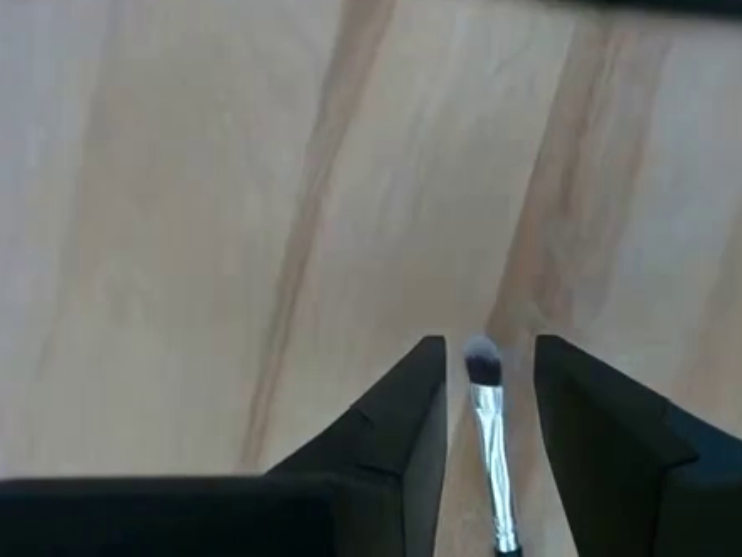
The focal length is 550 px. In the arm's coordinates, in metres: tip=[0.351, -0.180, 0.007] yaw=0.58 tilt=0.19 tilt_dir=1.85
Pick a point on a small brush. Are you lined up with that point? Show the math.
Small brush: at (480, 352)
Spot straight below the gripper: (476, 336)
Gap right in the image ≈ 0.001 m
Gap up in the image ≈ -0.003 m
Image right, in the arm's axes = (cos(yaw), sin(yaw)) = (cos(0.58), sin(0.58)) = (0.836, 0.548)
Image up, in the arm's axes = (-sin(yaw), cos(yaw)) = (-0.548, 0.836)
Move = gap right × image right + gap up × image up = 0.001 × (0.836, 0.548) + (-0.003) × (-0.548, 0.836) = (0.002, -0.002) m
Target = tip + move = (0.351, -0.180) + (0.002, -0.002) = (0.353, -0.182) m
Length of the move = √(0.002² + (-0.002)²) = 0.003 m
Lined up (within 0.02 m)? 0.003 < 0.02, so yes
